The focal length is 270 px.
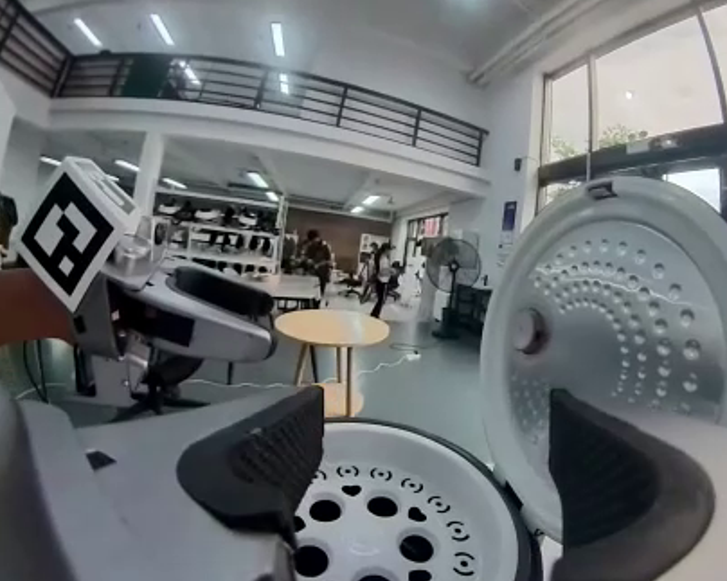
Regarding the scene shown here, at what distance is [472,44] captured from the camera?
21.264 ft

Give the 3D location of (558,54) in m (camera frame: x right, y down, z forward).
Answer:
(4.937, -6.419, 4.545)

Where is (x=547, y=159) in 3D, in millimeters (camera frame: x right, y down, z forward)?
(4900, -3588, 5783)

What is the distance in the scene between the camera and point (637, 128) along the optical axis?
3087 mm

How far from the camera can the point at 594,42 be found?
3.55 meters

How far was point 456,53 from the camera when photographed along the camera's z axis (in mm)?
6965

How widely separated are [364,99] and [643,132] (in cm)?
740.6

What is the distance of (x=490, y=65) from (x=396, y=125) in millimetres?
3793

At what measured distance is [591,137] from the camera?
421.0 cm

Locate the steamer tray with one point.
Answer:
[375, 551]

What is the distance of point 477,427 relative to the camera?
119.96 inches

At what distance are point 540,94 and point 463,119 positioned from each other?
2.73 meters

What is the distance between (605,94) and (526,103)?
245.6cm

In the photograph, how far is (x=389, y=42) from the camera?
6.96 meters

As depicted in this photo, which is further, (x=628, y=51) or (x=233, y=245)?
(x=233, y=245)

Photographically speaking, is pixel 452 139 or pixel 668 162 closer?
pixel 668 162

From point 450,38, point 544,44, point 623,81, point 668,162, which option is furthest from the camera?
point 450,38

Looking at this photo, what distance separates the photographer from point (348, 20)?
255.57 inches
